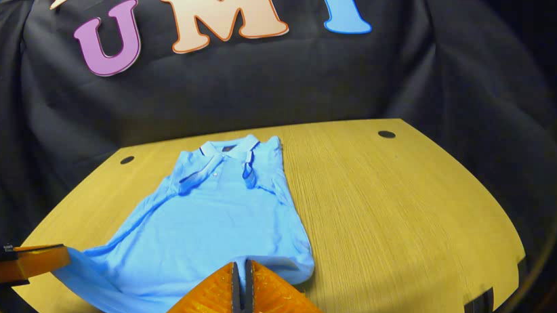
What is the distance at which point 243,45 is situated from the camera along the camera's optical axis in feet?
1.86

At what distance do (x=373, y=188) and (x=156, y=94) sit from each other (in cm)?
69.6

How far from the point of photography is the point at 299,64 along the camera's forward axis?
2.019 ft

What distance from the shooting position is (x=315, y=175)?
17.80 inches

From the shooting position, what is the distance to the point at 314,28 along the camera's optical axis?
0.56m

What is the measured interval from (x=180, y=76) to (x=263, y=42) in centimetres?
28.6

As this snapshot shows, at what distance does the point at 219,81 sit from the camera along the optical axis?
2.047ft

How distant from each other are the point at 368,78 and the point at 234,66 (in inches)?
17.37

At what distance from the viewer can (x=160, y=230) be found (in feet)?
1.05

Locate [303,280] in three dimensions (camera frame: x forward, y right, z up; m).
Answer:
(0.198, 0.034, -0.150)

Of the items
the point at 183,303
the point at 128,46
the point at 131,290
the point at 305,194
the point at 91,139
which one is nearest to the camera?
the point at 183,303

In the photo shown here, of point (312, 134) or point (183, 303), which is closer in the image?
point (183, 303)

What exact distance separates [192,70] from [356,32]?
54.5cm

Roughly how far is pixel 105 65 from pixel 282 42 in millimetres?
578

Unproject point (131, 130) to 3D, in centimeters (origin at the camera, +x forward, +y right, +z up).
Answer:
(65.0, -52.3, 12.0)

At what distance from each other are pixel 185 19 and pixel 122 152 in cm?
60.4

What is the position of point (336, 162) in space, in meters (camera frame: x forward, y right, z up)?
(0.487, 0.134, -0.015)

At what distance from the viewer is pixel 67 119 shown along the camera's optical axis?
1.583 ft

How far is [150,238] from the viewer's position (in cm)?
30.0

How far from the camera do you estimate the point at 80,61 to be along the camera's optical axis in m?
0.42

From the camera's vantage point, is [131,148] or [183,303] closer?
[183,303]

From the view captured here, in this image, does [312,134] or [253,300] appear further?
[312,134]

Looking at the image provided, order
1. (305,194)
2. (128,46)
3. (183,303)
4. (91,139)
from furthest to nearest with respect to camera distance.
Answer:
1. (91,139)
2. (128,46)
3. (305,194)
4. (183,303)
